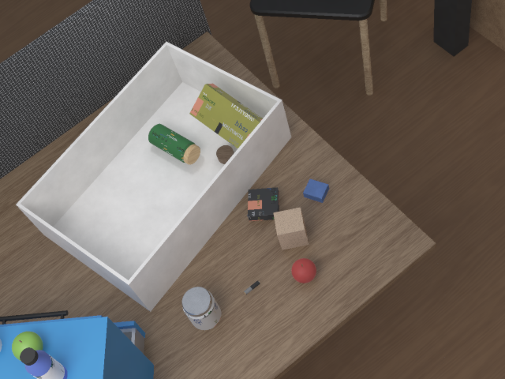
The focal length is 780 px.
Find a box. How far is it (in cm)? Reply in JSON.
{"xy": [263, 204], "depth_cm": 198.6}
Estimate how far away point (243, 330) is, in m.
1.86
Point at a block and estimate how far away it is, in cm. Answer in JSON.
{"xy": [316, 190], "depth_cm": 198.3}
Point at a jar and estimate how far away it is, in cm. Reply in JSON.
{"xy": [173, 144], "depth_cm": 209.1}
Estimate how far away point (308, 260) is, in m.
1.86
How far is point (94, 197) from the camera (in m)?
2.12
